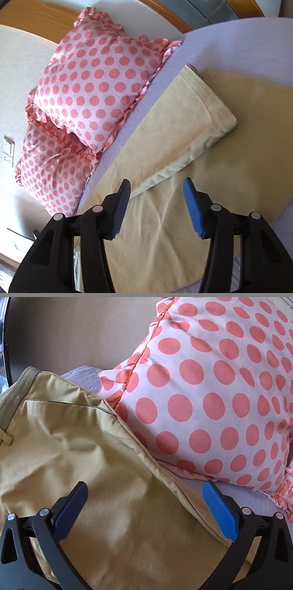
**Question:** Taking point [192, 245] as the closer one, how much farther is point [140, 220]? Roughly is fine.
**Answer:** around 3 inches

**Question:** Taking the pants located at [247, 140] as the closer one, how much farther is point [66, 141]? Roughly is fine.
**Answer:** around 17 inches

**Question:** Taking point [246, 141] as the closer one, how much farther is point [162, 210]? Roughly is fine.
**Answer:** around 2 inches

